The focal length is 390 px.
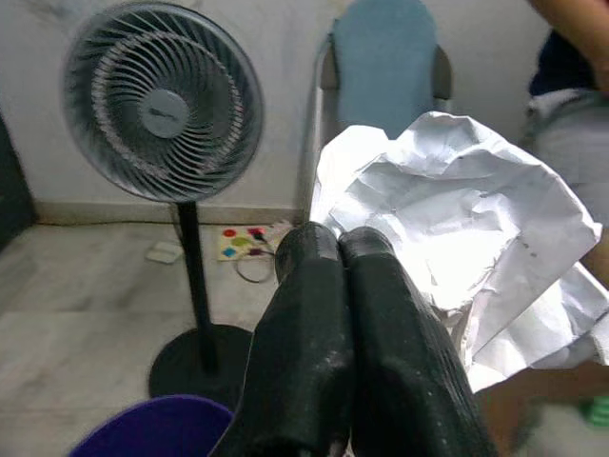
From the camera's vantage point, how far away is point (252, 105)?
49.7 centimetres

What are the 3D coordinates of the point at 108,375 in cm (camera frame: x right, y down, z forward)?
(-44.2, 33.8, 87.8)

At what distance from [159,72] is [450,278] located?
1.546ft

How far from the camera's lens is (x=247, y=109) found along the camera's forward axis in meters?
0.500

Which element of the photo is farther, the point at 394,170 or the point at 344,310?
the point at 394,170

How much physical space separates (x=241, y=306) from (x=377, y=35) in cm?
81.8

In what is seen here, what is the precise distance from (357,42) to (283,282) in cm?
109.6

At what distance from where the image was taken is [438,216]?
4.74 inches

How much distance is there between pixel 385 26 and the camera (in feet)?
3.343

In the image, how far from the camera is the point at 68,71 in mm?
454

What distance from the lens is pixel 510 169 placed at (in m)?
0.108

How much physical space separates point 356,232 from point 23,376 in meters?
1.053

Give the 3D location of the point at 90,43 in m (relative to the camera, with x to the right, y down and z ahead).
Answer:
(-0.248, -0.214, 0.450)

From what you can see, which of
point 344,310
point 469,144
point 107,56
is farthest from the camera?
point 107,56

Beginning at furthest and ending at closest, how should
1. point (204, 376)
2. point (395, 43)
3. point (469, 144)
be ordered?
point (395, 43) → point (204, 376) → point (469, 144)

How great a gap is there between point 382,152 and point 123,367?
96.0cm

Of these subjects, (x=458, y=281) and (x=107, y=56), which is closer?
(x=458, y=281)

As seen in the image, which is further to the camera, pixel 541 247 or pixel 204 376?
pixel 204 376

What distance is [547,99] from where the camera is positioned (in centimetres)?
63.8

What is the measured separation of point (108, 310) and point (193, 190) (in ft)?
2.244

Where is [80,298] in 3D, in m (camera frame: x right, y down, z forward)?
(-0.617, 0.198, 1.068)

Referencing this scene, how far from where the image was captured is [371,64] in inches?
40.88

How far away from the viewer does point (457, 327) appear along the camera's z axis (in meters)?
0.114
